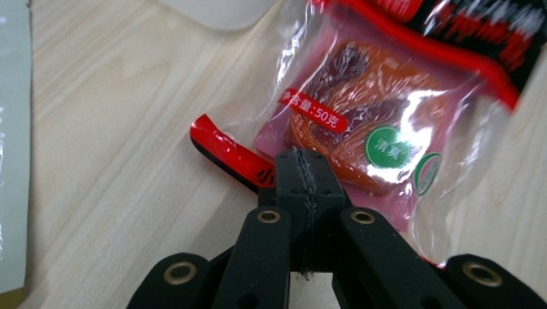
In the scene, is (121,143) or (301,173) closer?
(301,173)

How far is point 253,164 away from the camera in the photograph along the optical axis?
100 millimetres

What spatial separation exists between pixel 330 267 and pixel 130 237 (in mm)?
79

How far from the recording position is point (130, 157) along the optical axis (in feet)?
0.396

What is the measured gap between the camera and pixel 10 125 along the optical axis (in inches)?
4.72

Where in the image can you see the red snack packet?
(381, 116)

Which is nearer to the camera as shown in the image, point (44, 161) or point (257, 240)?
point (257, 240)

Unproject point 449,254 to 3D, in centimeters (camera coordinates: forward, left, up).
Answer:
(11.8, -7.5, -4.2)

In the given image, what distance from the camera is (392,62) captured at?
0.374 feet

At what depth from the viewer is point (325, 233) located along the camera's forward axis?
75mm

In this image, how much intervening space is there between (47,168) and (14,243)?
0.031m

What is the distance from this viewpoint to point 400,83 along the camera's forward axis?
11.2 cm

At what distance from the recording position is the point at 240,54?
0.474 feet

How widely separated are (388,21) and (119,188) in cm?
13.1

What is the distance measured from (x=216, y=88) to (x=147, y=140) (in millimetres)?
40

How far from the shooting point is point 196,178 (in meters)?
0.120

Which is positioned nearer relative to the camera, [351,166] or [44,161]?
[351,166]

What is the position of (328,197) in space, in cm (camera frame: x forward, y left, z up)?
(7.4, -1.4, -1.1)
